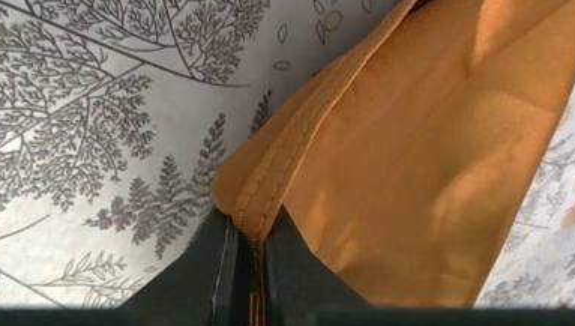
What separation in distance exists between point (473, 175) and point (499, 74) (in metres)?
0.048

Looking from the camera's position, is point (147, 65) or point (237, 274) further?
point (147, 65)

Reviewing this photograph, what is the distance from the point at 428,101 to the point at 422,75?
0.64 inches

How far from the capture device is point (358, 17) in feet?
0.693

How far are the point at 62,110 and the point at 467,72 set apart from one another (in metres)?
0.159

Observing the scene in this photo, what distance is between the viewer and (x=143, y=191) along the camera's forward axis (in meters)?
0.205

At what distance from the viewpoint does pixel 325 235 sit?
259 millimetres

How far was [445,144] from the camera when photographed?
27.4cm

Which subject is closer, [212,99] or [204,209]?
[212,99]

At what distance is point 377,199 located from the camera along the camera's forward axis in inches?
10.68

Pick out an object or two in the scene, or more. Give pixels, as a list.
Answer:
- hem [284,170]

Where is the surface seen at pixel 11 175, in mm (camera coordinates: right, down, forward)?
(-74, 3, 171)

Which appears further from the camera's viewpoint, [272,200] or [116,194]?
[116,194]

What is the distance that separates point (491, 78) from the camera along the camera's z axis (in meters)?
0.266

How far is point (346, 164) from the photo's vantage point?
0.805 feet

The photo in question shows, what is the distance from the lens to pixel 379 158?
0.257 metres

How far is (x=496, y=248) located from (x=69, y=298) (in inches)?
7.96

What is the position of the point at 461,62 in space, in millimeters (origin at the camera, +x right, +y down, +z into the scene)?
(67, -39, 250)
